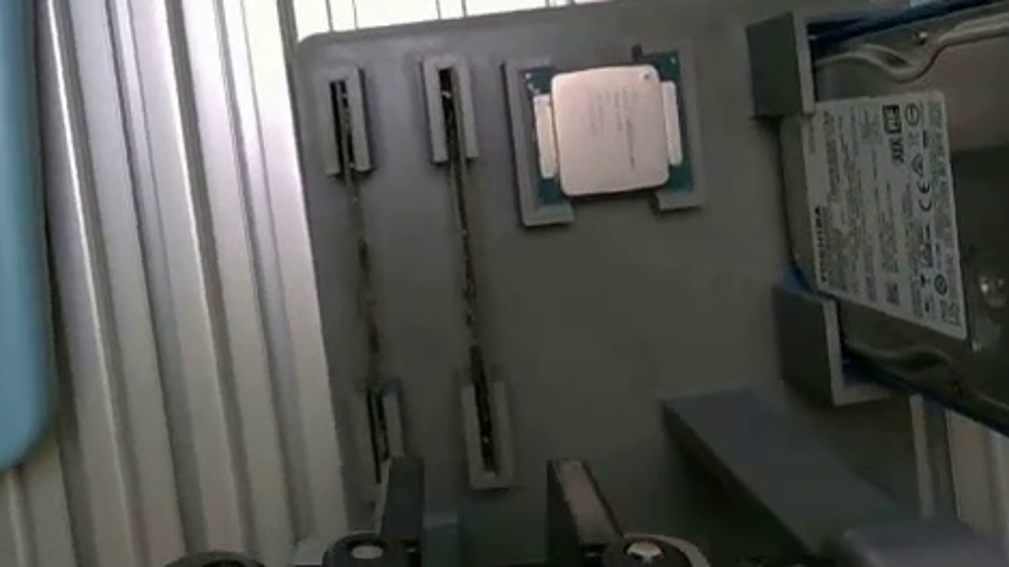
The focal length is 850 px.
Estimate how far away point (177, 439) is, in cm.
31.3
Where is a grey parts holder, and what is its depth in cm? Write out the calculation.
Position in the image: (617, 308)
Edge pixels: (576, 7), (631, 522)
Apparent size = √((631 − 576)² + (522 − 7)²) = 518 px
Physical size ≈ 18.6 cm
Depth = focal length × physical size ÷ apparent size = 850 × 18.6 ÷ 518 = 30.5 cm
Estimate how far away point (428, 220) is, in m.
0.301
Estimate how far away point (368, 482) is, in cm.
30.7
